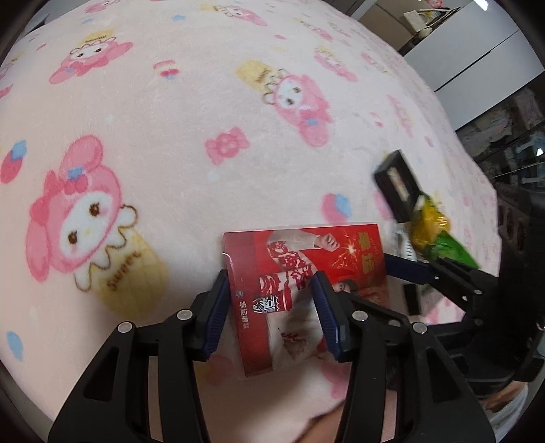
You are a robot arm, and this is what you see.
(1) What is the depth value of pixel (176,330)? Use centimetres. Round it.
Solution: 7
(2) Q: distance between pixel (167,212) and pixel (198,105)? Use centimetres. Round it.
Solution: 8
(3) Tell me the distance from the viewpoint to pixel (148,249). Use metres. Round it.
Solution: 0.09
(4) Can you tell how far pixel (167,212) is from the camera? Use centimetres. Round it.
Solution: 10
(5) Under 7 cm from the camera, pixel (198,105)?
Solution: Nope.
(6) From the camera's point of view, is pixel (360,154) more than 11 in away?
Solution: Nope.
